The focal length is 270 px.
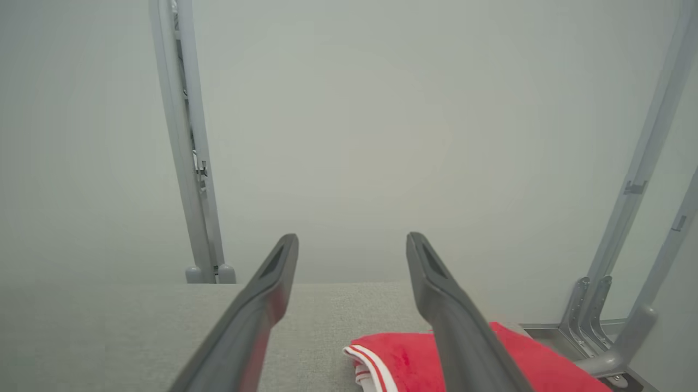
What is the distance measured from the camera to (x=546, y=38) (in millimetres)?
549

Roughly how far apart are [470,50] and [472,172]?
26.0 cm

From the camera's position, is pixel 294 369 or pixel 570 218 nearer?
pixel 294 369

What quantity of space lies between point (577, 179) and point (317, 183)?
0.649 m

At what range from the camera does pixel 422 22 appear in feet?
1.747

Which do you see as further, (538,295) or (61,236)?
(538,295)

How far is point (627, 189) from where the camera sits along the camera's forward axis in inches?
25.52

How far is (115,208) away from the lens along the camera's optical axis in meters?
0.603

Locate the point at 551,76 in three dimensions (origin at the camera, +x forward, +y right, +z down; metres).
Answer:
(0.575, 0.446, -0.308)

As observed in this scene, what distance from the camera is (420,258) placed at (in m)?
0.094

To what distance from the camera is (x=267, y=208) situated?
64.0 cm

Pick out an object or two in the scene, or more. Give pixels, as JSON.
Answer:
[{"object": "garment", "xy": [403, 359]}]

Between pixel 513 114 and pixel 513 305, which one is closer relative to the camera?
pixel 513 114

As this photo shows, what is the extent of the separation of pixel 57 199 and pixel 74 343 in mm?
526

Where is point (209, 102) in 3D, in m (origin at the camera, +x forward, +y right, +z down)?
(0.559, -0.291, -0.240)

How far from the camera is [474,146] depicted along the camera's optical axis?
2.030ft

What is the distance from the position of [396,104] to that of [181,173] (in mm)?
500

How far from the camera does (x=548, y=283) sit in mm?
758
